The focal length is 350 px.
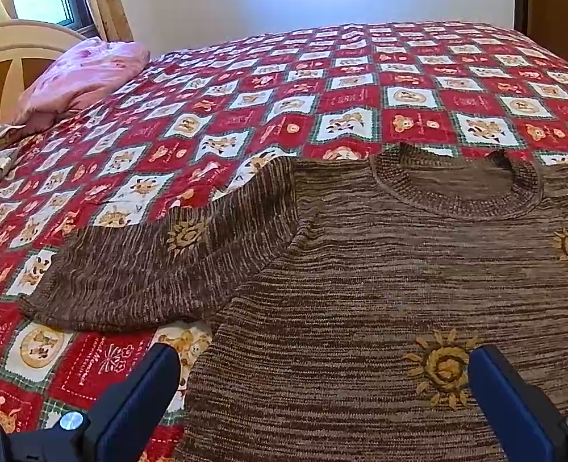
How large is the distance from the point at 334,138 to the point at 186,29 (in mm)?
1919

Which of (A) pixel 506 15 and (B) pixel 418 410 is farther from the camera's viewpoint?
(A) pixel 506 15

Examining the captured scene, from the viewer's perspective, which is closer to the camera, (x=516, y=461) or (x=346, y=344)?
(x=516, y=461)

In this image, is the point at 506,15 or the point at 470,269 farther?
the point at 506,15

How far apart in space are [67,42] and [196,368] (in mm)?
1718

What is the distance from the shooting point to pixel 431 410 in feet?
0.515

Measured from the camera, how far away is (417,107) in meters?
0.432

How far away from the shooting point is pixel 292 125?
1.494 feet

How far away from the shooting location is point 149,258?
30.8 centimetres

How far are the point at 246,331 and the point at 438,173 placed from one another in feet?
0.748

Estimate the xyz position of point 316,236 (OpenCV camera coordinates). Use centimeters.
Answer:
(2.6, 0.4, 27.4)

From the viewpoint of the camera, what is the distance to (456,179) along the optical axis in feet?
0.969

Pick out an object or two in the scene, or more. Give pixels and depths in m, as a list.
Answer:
- pink cloth (87, 77): 1.024 m
- brown knitted sweater (376, 298): 0.216 m

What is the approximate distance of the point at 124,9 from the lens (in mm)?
1674

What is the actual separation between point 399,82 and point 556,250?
0.387 m

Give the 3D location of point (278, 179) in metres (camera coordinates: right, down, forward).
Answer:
(-0.006, -0.049, 0.333)

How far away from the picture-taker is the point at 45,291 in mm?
304

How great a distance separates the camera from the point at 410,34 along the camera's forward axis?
2.686 feet
